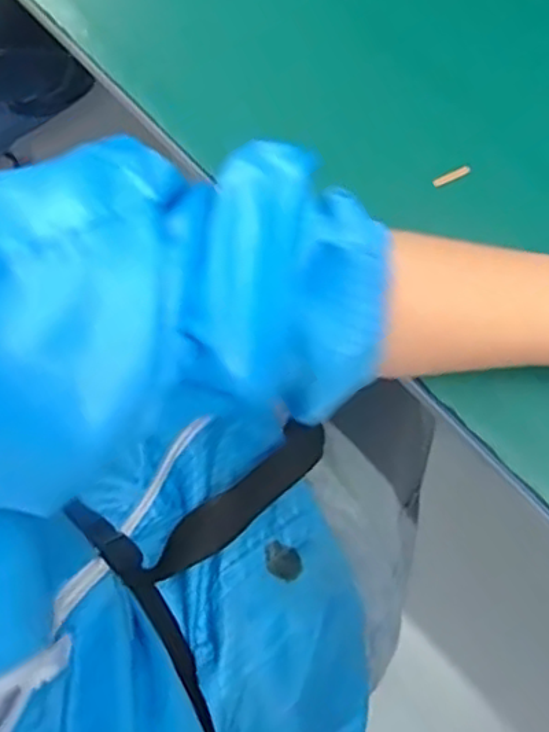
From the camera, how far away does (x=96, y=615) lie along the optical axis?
12.64 inches

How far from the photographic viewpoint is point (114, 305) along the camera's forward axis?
0.790 feet

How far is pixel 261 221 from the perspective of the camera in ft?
0.846

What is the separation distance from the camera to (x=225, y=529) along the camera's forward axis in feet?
1.350

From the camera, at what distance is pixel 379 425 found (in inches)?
22.60

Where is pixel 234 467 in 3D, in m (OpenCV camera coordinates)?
(-0.022, 0.055, 0.458)

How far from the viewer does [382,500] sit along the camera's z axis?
0.547 m

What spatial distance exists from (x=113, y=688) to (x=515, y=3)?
1.258ft

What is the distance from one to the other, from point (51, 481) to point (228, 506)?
17.1 cm

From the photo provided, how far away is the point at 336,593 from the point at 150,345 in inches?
10.42

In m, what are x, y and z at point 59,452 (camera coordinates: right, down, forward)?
(-0.067, 0.025, 0.250)

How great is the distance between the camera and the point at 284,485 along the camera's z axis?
45.5 cm

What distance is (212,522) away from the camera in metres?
0.408

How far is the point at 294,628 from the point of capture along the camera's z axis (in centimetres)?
42.8

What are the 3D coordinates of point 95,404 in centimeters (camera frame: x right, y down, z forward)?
(-5.6, 1.0, 25.0)

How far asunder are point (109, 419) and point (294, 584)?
222 millimetres
